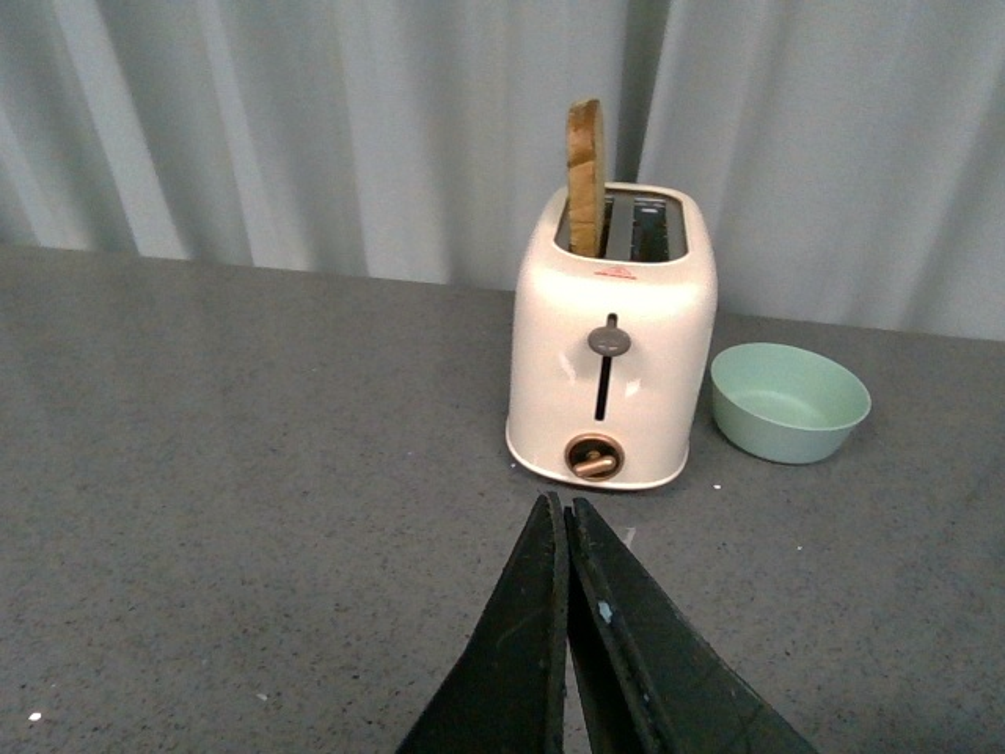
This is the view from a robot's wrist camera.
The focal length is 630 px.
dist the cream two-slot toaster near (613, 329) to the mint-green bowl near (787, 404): 267 millimeters.
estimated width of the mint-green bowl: 116 millimeters.
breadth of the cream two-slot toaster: 120 millimeters.
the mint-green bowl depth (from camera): 539 millimeters.
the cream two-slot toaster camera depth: 351 millimeters.
